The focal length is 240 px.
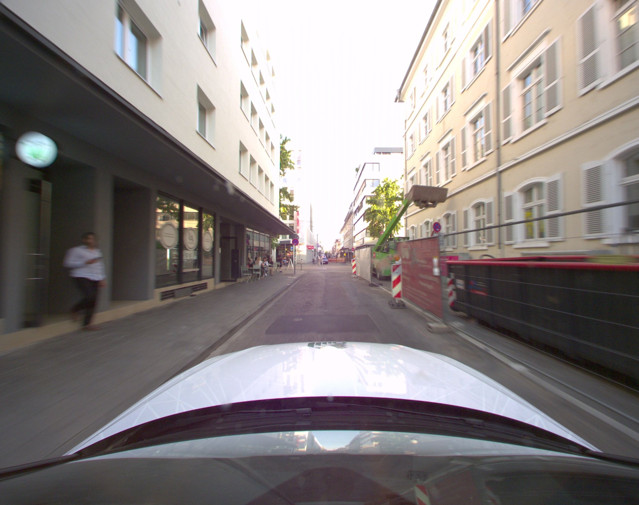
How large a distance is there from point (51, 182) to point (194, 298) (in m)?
4.50

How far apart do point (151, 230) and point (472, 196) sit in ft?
42.4

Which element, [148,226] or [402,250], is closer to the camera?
[148,226]

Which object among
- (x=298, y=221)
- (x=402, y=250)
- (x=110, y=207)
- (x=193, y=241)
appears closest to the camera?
(x=110, y=207)

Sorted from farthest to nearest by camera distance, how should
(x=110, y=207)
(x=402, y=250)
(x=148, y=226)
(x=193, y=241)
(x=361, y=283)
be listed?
(x=361, y=283) → (x=193, y=241) → (x=402, y=250) → (x=148, y=226) → (x=110, y=207)

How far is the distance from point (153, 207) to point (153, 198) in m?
0.21

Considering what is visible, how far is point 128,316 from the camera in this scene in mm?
5531

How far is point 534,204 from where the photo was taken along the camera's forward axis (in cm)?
823

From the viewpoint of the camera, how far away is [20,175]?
3604 millimetres

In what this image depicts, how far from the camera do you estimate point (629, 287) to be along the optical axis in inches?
93.4

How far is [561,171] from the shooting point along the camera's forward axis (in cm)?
710

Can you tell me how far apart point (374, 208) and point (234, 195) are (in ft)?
102

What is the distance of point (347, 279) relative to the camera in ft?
51.0

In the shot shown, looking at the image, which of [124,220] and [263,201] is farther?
[263,201]

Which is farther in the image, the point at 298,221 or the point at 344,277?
the point at 298,221

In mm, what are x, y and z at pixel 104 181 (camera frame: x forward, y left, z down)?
(5011, 4606, -1448)

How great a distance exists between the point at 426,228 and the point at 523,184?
27.9 feet

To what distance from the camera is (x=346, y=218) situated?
7577cm

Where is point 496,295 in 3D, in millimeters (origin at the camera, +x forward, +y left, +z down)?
(4541, -3278, 828)

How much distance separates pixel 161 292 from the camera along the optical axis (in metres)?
6.66

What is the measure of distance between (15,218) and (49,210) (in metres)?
0.44

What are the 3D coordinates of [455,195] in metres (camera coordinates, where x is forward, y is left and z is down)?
(12.98, -7.15, -2.98)

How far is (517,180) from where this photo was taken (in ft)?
28.7
